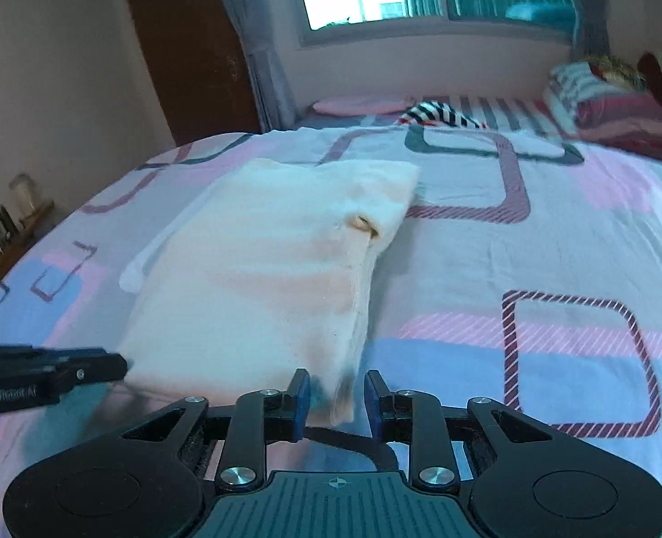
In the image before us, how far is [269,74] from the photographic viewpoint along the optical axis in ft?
5.778

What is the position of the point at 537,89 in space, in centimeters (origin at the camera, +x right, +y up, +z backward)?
(114.7, 104.1, -144.9)

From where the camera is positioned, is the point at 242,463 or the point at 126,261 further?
the point at 126,261

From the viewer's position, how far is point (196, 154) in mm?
552

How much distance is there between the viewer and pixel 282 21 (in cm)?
165.5

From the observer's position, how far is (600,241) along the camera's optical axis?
20.9 cm

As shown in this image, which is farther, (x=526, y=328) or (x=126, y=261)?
(x=126, y=261)

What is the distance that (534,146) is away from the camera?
13.81 inches

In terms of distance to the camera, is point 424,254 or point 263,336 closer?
point 263,336

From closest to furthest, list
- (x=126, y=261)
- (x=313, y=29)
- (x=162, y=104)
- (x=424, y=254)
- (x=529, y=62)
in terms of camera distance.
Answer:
(x=424, y=254) < (x=126, y=261) < (x=529, y=62) < (x=313, y=29) < (x=162, y=104)

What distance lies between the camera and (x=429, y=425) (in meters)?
0.077

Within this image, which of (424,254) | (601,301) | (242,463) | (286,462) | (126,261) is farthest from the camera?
(126,261)

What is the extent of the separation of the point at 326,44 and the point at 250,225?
198.4cm

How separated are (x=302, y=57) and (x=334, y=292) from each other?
2087 millimetres

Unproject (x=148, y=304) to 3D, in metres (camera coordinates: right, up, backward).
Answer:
(-0.111, -0.020, -0.185)

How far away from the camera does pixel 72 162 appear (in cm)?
170.2

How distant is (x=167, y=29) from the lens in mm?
1719

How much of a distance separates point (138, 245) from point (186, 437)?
0.339m

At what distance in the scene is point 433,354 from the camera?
17.4 centimetres

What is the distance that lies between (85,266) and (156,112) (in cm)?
248.9

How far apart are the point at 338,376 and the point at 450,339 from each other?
0.082 m

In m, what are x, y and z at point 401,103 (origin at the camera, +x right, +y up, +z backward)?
(0.355, 0.866, -1.581)

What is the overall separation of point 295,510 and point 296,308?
0.115 metres
